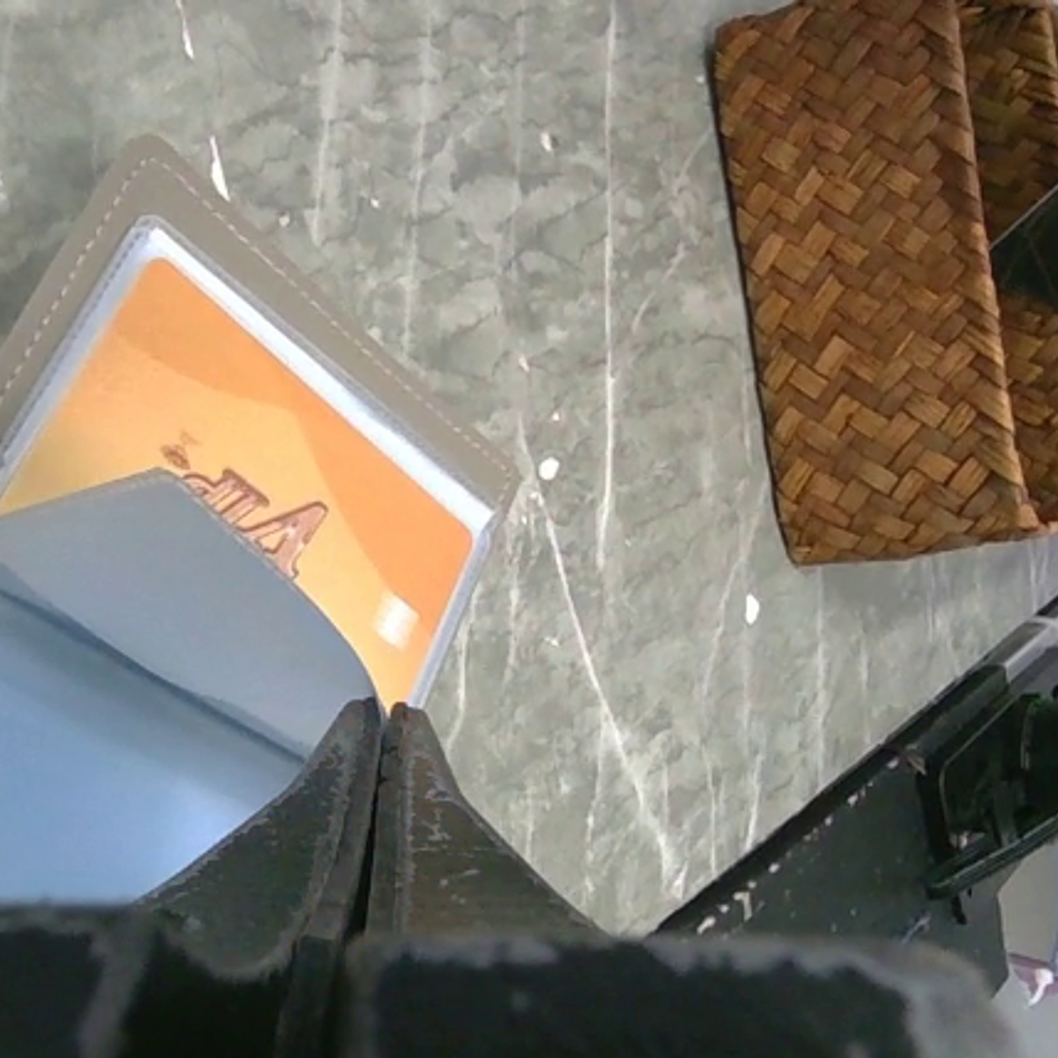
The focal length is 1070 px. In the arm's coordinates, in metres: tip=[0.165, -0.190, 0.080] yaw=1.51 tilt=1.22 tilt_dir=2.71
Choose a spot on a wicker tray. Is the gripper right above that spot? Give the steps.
Wicker tray: at (980, 418)
Spot straight below the gripper: (213, 735)
Offset right in the picture ≈ 0.229 m
Offset up in the picture ≈ 0.103 m
Picture right, in the arm's axes = (cos(yaw), sin(yaw)) = (cos(1.51), sin(1.51)) = (0.061, 0.998)
Picture up, in the arm's axes = (-sin(yaw), cos(yaw)) = (-0.998, 0.061)
Move = offset right × picture right + offset up × picture up = 0.229 × (0.061, 0.998) + 0.103 × (-0.998, 0.061) = (-0.089, 0.235) m
Target = tip + move = (0.165, -0.190) + (-0.089, 0.235) = (0.076, 0.045) m
Length of the move = √((-0.089)² + 0.235²) = 0.251 m
Lined up (within 0.02 m)? 0.251 ≥ 0.02, so no
